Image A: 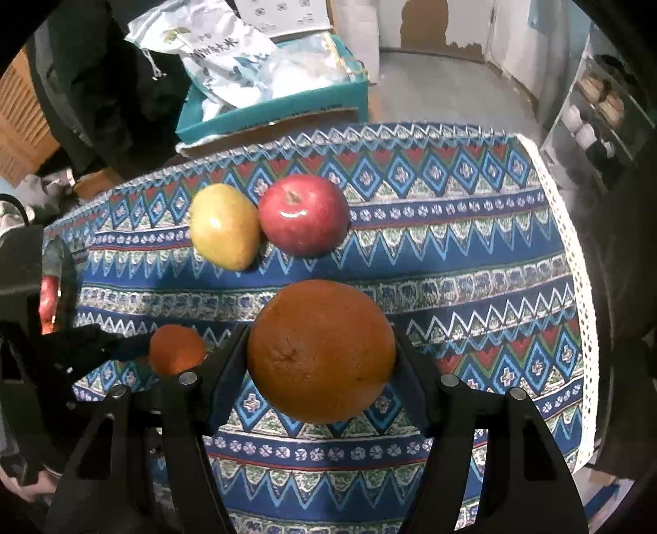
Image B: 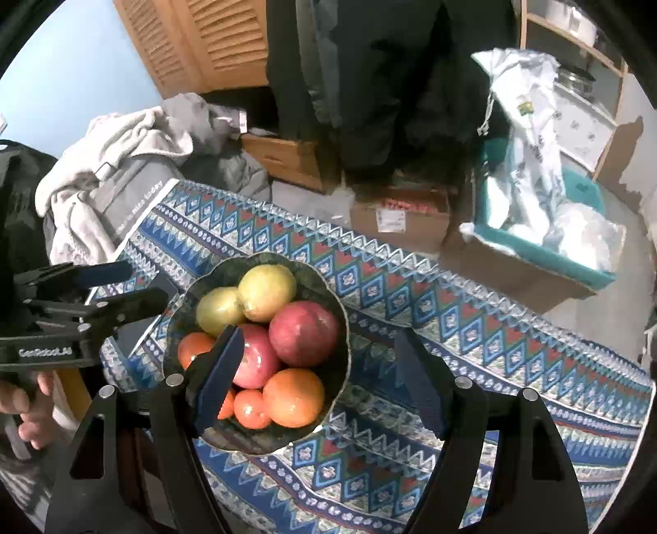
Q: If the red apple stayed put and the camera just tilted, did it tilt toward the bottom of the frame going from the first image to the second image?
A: no
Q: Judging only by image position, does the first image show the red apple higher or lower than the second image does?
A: higher
